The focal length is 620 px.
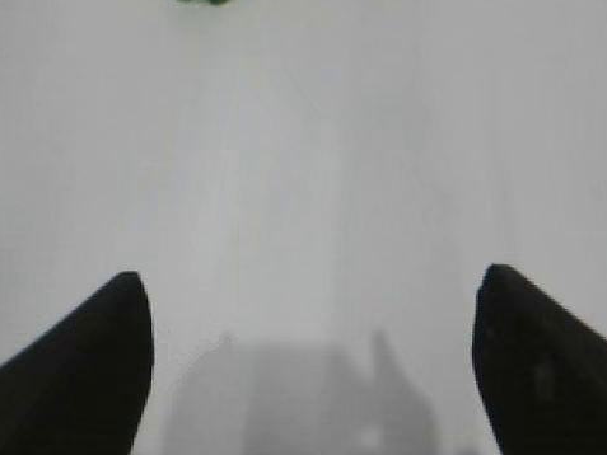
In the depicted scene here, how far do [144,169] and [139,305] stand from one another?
0.220 metres

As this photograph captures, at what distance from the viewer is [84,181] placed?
12.64 inches

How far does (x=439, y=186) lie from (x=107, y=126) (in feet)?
0.590

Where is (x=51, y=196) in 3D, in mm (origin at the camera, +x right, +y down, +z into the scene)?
(-125, -16, 317)

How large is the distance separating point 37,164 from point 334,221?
15.7 cm

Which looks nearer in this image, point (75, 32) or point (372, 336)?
point (372, 336)

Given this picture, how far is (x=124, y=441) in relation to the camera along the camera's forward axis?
0.109 m

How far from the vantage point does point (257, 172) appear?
321 millimetres

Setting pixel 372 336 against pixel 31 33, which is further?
pixel 31 33

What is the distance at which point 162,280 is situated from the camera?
29.1 centimetres

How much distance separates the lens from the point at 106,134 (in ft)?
1.105

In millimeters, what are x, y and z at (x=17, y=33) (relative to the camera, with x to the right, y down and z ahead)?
(-173, -118, 379)

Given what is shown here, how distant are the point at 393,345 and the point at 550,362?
7.34 inches

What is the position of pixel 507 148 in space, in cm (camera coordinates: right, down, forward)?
(10.7, -4.2, 32.4)

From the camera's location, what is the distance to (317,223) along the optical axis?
0.304 m

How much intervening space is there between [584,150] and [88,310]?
289mm

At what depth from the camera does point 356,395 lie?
0.261m

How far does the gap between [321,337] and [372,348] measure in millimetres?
22

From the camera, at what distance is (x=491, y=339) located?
0.111 m

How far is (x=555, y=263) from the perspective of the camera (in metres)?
0.289
